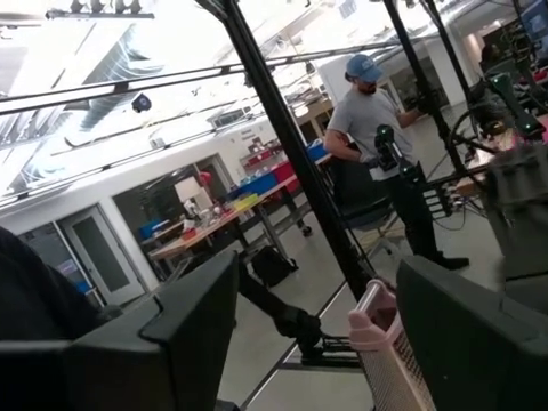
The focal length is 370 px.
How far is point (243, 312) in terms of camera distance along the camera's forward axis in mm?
4115

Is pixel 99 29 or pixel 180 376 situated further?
pixel 99 29

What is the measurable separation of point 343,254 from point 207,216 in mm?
3224

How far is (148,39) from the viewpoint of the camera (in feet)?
10.083

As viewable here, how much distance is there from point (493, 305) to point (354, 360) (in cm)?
89.1

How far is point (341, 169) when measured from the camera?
347.9 cm

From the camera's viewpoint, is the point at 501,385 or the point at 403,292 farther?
the point at 403,292

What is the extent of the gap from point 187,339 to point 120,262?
5.197 metres

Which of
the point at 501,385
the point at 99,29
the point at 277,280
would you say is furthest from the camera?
the point at 277,280

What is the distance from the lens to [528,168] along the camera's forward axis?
32.2cm

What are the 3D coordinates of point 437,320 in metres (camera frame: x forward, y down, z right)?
(0.081, 0.025, 0.036)

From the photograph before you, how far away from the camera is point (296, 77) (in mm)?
5059

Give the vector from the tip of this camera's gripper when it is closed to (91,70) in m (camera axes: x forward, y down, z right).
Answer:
(2.915, -1.114, -1.486)

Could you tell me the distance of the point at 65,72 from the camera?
2.958 m

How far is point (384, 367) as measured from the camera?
1.955ft

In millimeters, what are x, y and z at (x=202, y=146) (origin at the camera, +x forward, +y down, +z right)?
(5078, -802, -965)

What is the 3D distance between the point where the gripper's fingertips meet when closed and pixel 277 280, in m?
4.532

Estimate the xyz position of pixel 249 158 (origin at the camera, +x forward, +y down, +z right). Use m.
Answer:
(5.210, -0.665, -0.338)

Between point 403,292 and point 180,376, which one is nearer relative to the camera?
point 180,376

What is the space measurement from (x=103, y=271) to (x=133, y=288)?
0.436 meters

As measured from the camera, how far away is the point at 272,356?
9.628ft

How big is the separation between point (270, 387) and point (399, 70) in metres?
4.313

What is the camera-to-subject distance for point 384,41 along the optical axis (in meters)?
5.139

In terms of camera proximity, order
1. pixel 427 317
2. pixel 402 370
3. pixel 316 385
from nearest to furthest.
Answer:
1. pixel 427 317
2. pixel 402 370
3. pixel 316 385

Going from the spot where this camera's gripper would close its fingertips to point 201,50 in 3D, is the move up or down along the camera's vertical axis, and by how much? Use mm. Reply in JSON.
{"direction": "up", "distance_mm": 1532}

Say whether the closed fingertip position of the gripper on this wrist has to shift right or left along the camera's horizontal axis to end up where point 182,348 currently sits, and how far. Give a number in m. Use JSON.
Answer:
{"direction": "left", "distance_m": 0.030}

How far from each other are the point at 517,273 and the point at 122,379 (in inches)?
9.72
